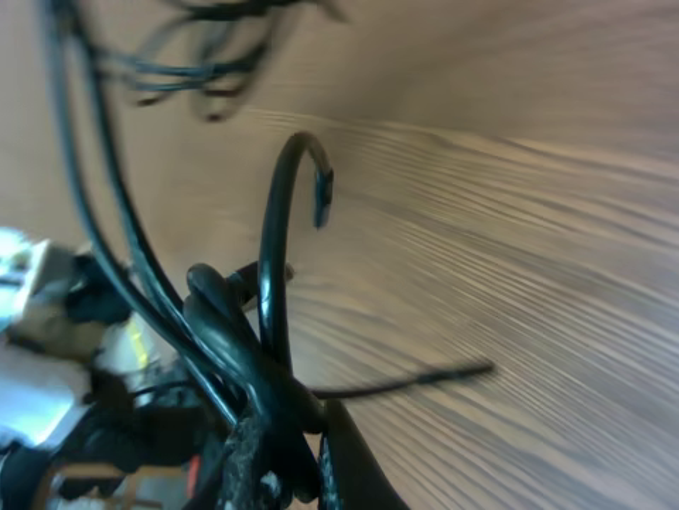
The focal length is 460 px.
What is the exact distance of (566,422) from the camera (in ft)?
0.848

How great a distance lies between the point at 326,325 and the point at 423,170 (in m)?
0.166

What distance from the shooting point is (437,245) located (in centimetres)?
36.0

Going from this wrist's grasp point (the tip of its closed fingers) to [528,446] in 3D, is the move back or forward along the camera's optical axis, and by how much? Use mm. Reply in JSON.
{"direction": "forward", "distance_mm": 175}

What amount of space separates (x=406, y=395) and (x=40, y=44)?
32.75 inches

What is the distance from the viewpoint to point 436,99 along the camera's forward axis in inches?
15.93

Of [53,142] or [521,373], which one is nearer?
[521,373]

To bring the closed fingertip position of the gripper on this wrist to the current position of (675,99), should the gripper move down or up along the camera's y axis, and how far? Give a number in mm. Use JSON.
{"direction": "up", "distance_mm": 120}

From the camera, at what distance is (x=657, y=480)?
0.223 meters

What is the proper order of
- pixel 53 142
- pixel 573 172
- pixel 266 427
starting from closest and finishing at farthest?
1. pixel 266 427
2. pixel 573 172
3. pixel 53 142

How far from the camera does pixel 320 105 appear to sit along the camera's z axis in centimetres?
55.2

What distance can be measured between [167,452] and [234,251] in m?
0.262

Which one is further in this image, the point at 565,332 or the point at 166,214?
the point at 166,214

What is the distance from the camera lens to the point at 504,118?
346 millimetres

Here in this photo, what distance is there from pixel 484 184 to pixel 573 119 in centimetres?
7.0

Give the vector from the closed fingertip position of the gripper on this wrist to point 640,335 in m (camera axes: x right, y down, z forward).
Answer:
(0.160, 0.007, 0.149)

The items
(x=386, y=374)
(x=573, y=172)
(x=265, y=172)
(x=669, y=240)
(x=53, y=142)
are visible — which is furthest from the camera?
(x=53, y=142)

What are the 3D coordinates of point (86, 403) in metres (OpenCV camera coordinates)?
(-0.233, 0.136, 0.409)

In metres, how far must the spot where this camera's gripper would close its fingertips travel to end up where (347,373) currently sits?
0.309

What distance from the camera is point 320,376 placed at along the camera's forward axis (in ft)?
1.379

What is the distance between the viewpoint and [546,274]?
0.290 metres

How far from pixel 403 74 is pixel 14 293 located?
3.507m

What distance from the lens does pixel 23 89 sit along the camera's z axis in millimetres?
749

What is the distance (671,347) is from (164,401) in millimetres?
528

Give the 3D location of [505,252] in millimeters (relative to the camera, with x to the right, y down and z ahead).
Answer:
(111, -1, 315)

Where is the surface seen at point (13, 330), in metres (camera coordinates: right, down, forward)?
(-2.267, 0.527, 3.041)
